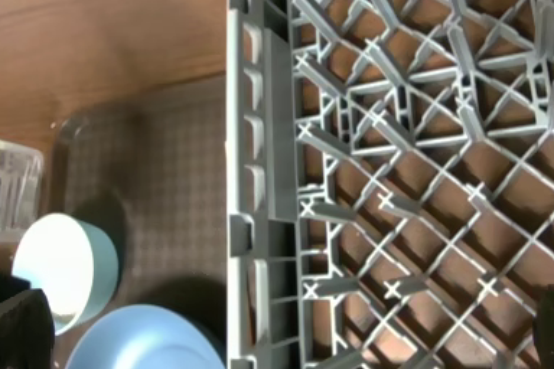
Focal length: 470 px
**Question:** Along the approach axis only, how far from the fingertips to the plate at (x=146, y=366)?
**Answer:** 24.9 cm

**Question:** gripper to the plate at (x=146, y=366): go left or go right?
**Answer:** Left

